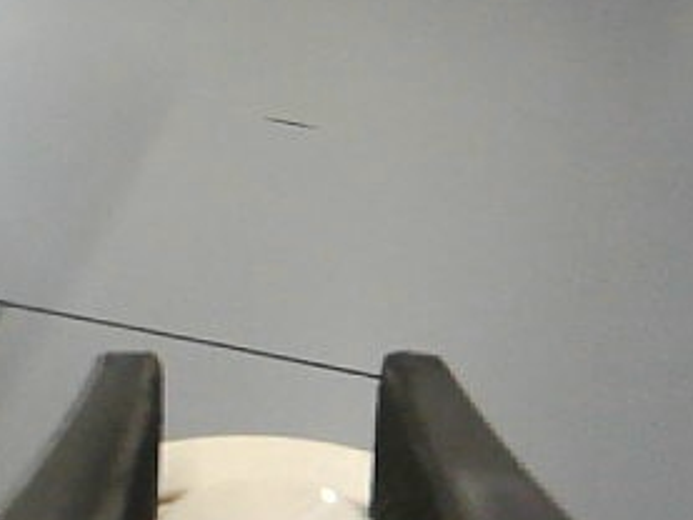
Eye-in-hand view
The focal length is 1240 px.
Which object, the surface at (153,206) or the surface at (396,376), has more distance to the camera?
the surface at (153,206)
I'm wondering how far the surface at (396,376) is from the surface at (153,206).
203 centimetres
Which is closer: the surface at (206,41), the surface at (354,276)?
the surface at (354,276)
Depth reading at the surface at (258,391)?
173 centimetres
i need the depth for the surface at (574,488)
167 centimetres
Is the camera more than 100 centimetres away from the surface at (609,418)?
yes
how far is it the surface at (609,418) to the surface at (574,488)
16 centimetres
